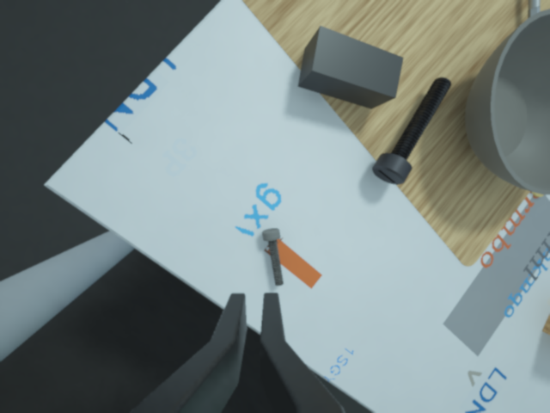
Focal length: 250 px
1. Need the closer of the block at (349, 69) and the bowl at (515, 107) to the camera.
The block
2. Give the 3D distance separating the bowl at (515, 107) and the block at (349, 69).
About 164 millimeters
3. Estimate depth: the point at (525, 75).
About 196 millimeters
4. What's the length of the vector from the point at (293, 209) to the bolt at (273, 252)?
About 32 millimeters
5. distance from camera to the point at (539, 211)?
About 226 millimeters
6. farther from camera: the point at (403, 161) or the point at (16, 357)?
The point at (16, 357)
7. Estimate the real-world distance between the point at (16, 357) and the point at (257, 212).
About 398 millimeters
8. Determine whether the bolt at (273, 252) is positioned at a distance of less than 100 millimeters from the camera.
No
